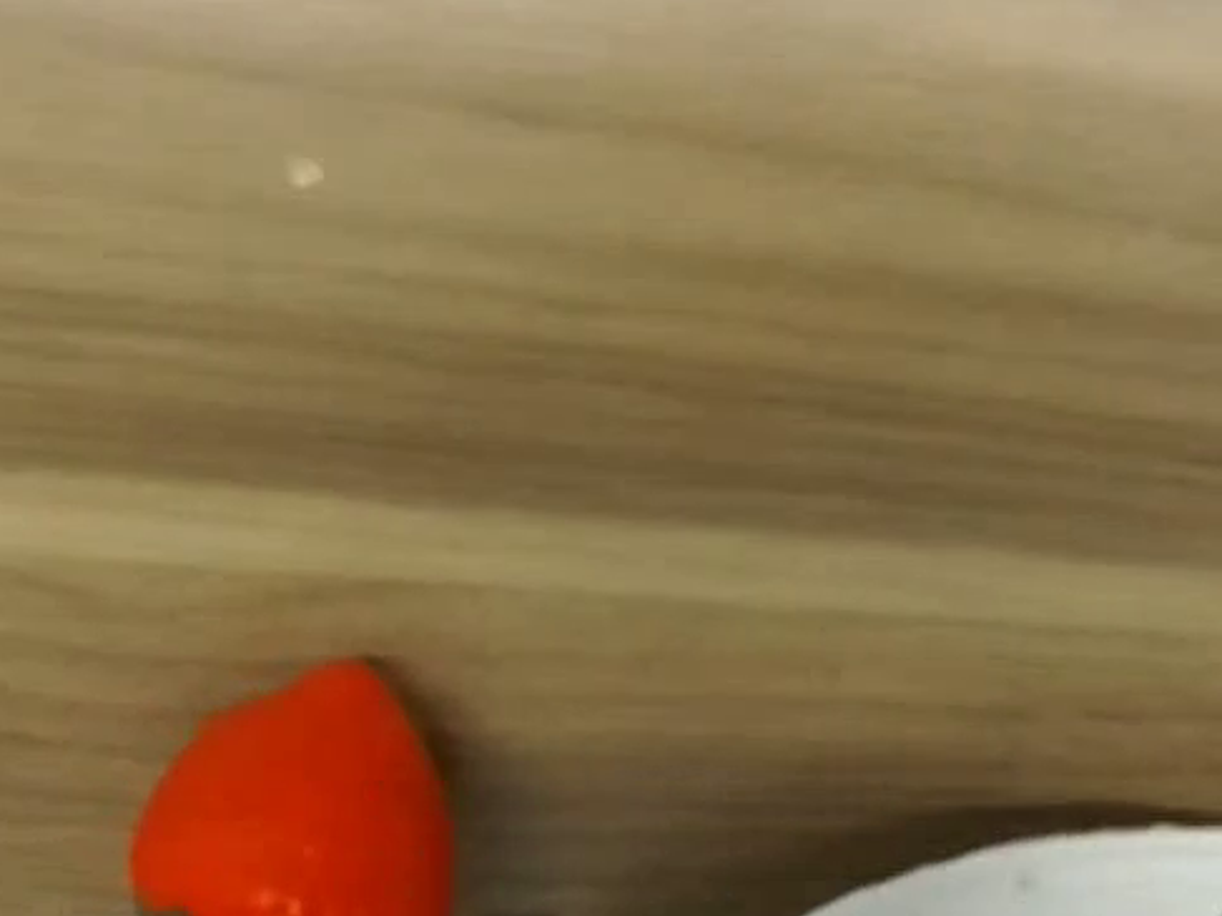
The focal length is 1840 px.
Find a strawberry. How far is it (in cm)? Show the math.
Position in the image: (299, 834)
Opposite edges: (135, 909), (449, 804)
Size in pixels = √((449 - 135)² + (909 - 804)²) = 331 px
True size ≈ 4.3 cm
Depth = focal length · true size / size in pixels = 1840 · 4.3 / 331 = 23.9 cm
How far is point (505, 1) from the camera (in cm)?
23.4
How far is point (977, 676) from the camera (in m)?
0.275
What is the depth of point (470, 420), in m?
0.255
